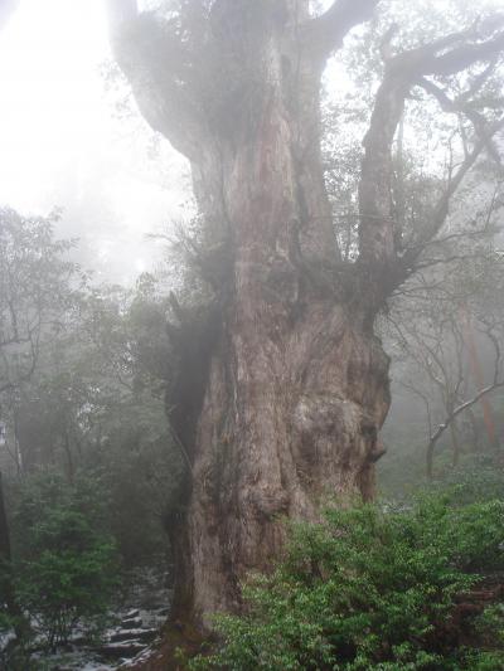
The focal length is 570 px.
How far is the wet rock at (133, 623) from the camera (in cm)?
845.3
